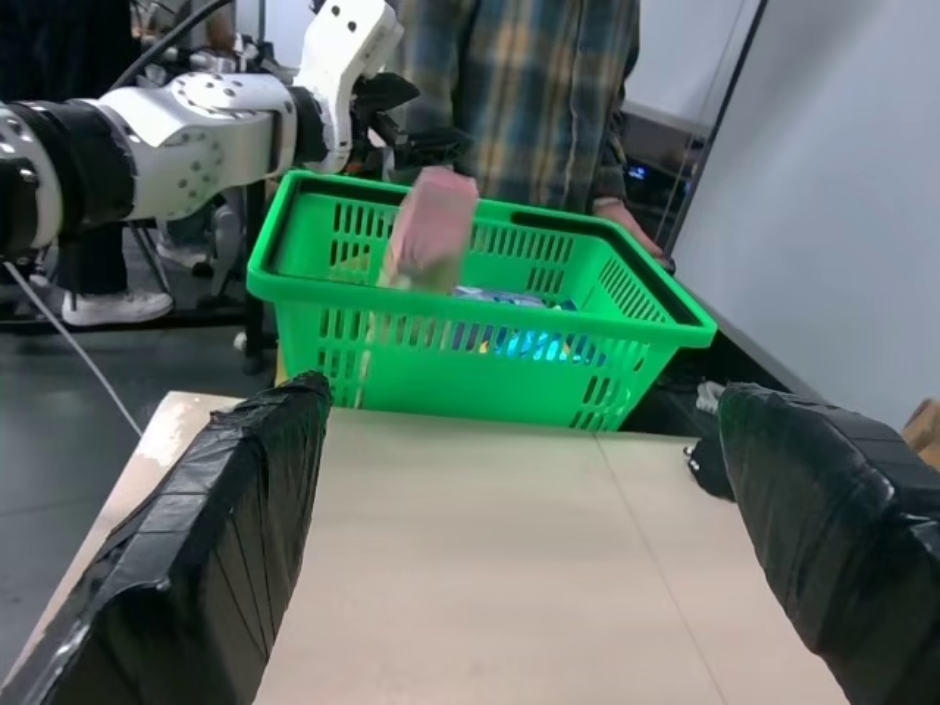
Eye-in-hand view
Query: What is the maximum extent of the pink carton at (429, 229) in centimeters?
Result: 10 cm
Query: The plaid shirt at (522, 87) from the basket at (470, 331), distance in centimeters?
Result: 45 cm
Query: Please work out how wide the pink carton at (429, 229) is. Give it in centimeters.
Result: 6 cm
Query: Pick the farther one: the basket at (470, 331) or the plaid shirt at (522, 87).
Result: the plaid shirt
